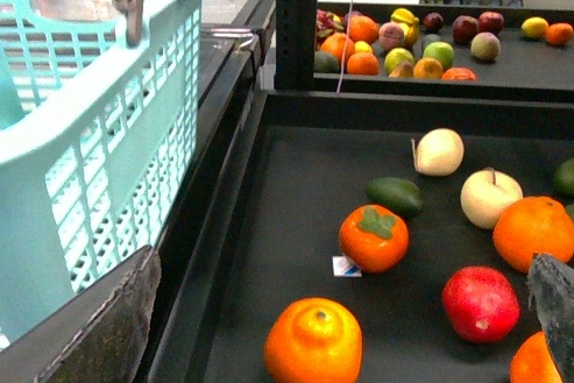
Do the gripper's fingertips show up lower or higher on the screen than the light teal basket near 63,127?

The gripper's fingertips are lower in the image.

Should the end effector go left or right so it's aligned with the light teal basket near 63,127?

Left, I think.

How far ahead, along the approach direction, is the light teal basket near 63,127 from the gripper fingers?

101 millimetres ahead.

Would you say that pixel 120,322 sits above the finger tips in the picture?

No.

